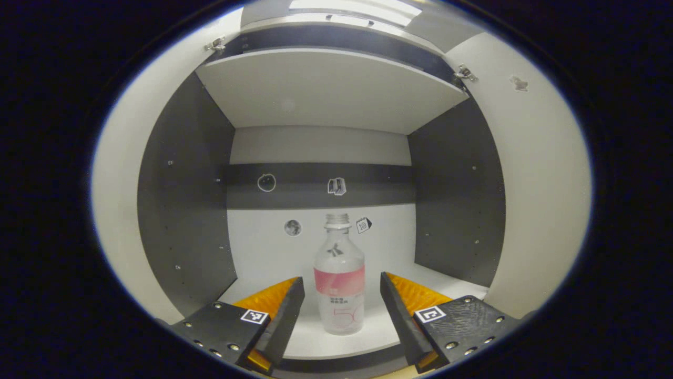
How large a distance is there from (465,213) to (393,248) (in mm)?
229

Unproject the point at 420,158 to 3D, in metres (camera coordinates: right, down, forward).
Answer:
(0.239, -0.107, 0.427)

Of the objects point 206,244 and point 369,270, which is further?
point 369,270

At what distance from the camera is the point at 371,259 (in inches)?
16.26

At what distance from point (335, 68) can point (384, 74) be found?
0.08m

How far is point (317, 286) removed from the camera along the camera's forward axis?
17.4 centimetres

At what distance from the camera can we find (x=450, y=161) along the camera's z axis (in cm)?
31.9

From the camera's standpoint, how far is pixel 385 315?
0.698 feet

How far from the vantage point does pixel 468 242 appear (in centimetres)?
26.1

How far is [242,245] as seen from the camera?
0.34 meters

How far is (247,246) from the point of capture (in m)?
0.34

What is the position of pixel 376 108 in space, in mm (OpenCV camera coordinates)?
(89, -215, 330)

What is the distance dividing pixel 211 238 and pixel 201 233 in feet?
0.13

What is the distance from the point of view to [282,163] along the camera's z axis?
0.39 m

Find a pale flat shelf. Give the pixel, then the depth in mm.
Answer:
[326,89], 260 mm

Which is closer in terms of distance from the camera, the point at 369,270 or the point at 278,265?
the point at 278,265

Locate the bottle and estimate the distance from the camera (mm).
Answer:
[339,284], 161 mm

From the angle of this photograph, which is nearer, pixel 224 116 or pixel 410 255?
pixel 224 116

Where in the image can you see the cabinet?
(184,210)
